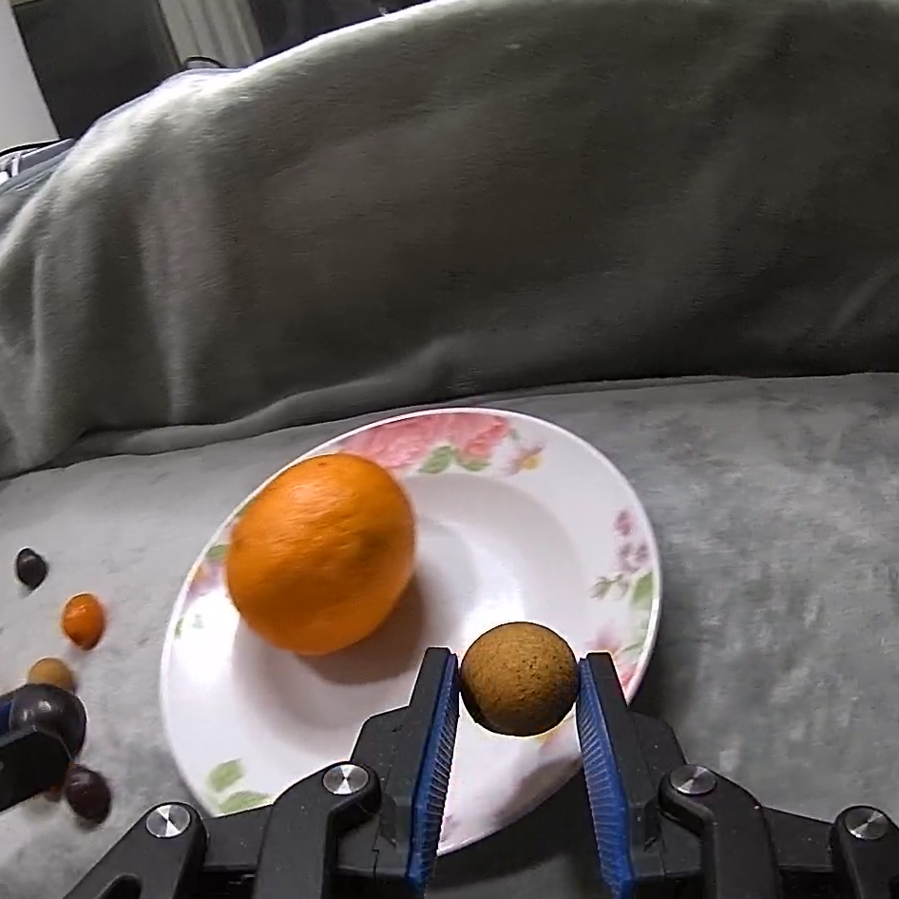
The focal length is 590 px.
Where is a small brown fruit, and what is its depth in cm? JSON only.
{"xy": [519, 673], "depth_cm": 11.5}
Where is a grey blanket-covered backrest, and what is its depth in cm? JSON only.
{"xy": [620, 175], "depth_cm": 20.6}
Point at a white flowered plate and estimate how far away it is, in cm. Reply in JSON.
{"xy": [530, 526], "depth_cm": 21.2}
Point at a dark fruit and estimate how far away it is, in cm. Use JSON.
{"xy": [28, 565], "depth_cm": 27.7}
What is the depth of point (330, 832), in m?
0.065
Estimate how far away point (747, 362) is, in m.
0.262
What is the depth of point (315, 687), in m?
0.198
